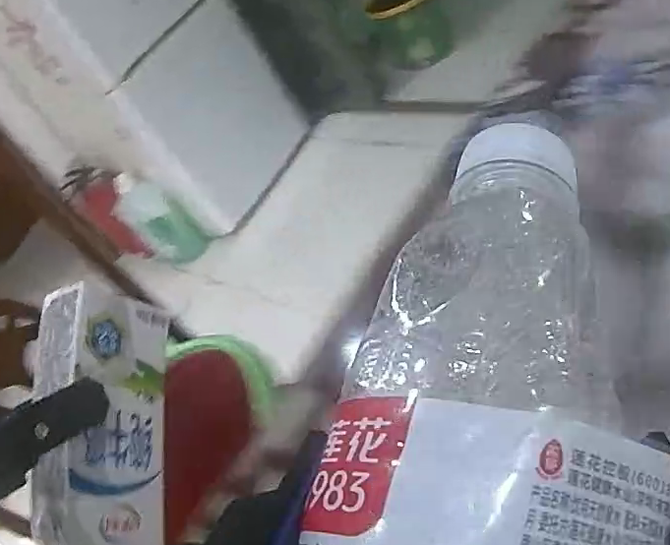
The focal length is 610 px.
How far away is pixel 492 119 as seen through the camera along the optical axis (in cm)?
43.1

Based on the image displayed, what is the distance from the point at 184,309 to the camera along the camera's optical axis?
1.793 m

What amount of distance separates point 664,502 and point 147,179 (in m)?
1.869

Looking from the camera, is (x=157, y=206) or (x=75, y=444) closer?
(x=75, y=444)

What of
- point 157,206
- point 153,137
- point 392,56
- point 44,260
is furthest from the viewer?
point 44,260

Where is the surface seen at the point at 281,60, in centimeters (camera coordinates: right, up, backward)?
(-19.9, 69.3, -192.0)

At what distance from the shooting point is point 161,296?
6.226ft

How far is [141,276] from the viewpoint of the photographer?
2037 millimetres

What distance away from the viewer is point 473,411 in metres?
0.089

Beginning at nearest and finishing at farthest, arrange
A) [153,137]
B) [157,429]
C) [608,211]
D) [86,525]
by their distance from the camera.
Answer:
[86,525] → [157,429] → [608,211] → [153,137]

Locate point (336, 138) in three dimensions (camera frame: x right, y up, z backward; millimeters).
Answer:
(-3, 433, -1940)

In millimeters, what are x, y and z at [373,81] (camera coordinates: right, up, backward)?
(107, 625, -1919)

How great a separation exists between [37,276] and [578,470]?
9.368 ft

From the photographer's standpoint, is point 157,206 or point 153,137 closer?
point 153,137

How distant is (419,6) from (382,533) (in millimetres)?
1960

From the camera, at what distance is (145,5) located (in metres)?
1.484

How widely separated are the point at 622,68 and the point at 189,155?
146.8 centimetres

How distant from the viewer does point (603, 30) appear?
1.443ft

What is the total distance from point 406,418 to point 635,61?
41.7 centimetres

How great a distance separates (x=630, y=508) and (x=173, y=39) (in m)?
1.723

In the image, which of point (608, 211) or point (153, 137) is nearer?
point (608, 211)

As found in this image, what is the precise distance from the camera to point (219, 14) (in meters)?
1.665

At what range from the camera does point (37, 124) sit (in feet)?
6.250
